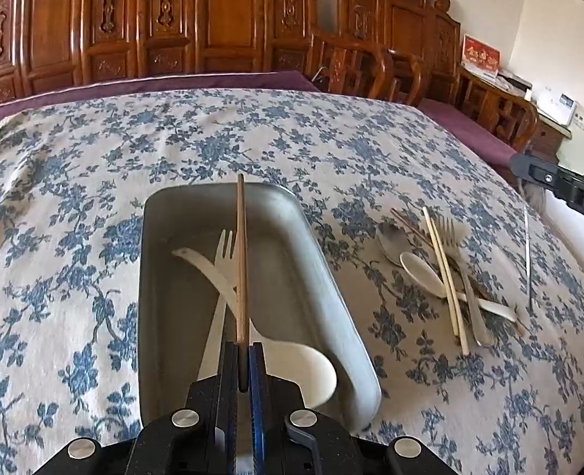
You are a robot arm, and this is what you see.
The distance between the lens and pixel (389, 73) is 80.7 centimeters.
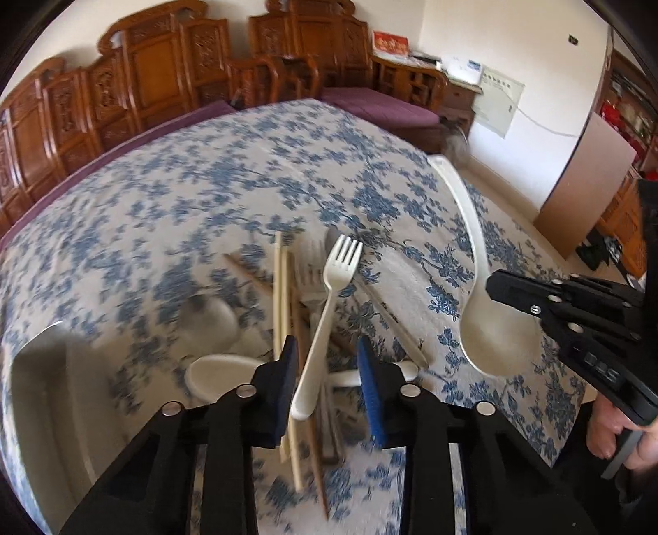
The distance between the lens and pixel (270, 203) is 27.2 centimeters.
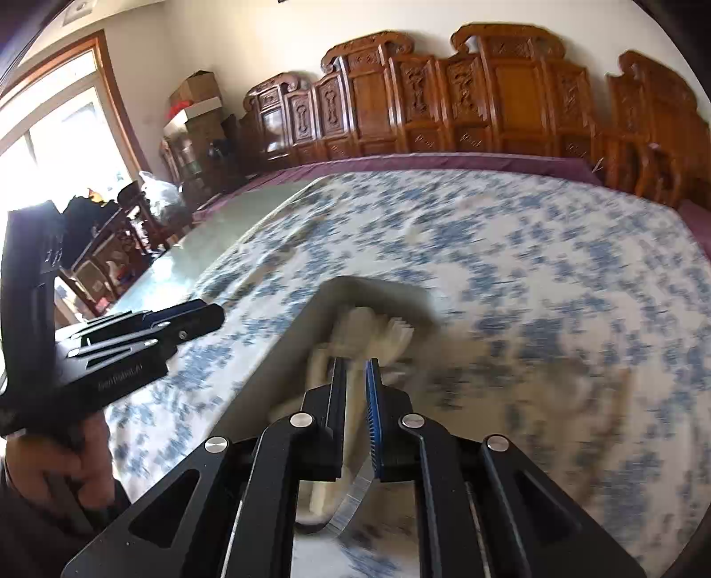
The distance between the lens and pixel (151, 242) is 116.8 centimeters.
